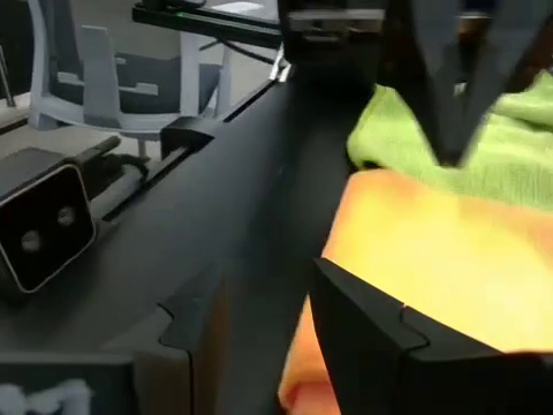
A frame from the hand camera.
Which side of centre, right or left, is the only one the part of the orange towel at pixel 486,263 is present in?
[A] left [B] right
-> B
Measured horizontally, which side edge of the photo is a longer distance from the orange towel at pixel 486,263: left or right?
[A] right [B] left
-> B
